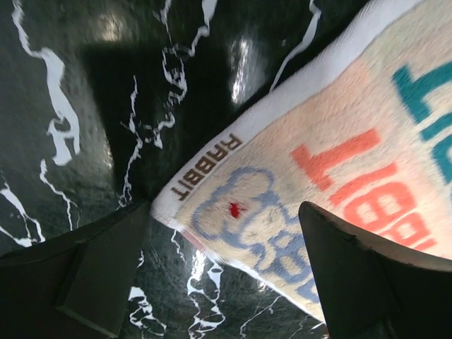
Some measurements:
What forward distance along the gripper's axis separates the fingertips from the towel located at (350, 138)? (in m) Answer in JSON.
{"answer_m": 0.022}
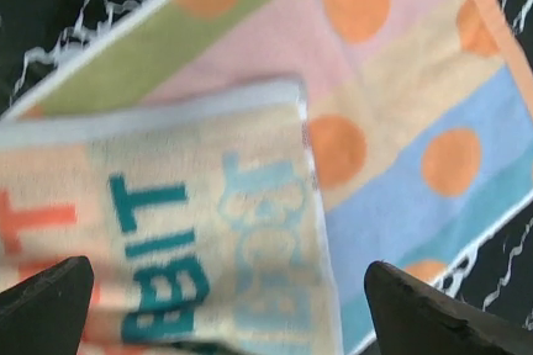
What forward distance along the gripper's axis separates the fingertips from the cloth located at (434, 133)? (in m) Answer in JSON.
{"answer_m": 0.154}
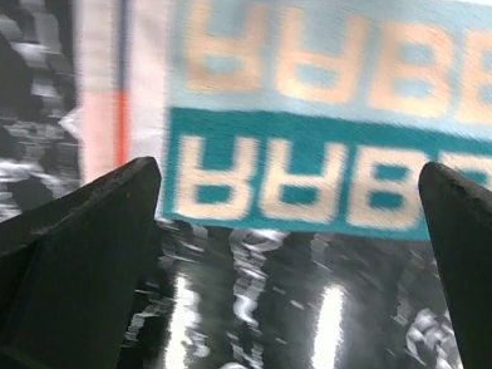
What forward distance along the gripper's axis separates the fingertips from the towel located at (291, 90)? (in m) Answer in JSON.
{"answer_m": 0.076}
